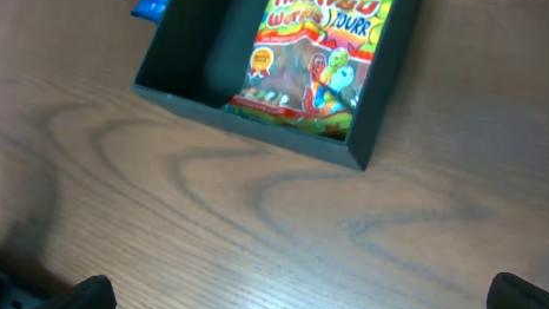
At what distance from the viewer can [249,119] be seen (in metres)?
0.28

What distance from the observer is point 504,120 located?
29.5 cm

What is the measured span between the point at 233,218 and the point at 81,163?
201 mm

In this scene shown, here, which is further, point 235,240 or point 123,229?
point 123,229

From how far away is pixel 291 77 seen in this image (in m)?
0.34

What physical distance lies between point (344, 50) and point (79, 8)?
0.36 meters

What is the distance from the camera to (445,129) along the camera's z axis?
30.9 centimetres

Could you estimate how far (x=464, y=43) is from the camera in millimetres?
321

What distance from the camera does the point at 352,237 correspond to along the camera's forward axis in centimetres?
31.4

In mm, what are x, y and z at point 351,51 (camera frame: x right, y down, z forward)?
(68, -90, 335)

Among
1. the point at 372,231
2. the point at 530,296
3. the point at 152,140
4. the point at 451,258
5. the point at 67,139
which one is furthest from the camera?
the point at 67,139

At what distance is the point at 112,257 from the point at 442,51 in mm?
372

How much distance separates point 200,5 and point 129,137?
159 mm

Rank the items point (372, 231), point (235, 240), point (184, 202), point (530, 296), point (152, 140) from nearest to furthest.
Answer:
point (530, 296) < point (372, 231) < point (235, 240) < point (184, 202) < point (152, 140)

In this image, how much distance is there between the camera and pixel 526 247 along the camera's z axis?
26.8 centimetres

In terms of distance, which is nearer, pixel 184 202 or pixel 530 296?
pixel 530 296

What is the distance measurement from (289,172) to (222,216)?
76 millimetres

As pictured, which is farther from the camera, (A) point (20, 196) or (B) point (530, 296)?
(A) point (20, 196)

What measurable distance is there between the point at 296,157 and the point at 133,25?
0.27m

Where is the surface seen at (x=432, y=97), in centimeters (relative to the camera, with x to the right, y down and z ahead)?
(13.5, -4.9, 31.9)

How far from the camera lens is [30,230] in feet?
1.44

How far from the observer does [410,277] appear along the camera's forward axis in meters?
0.29

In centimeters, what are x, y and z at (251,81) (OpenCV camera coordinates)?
(-2.1, -6.9, 36.8)
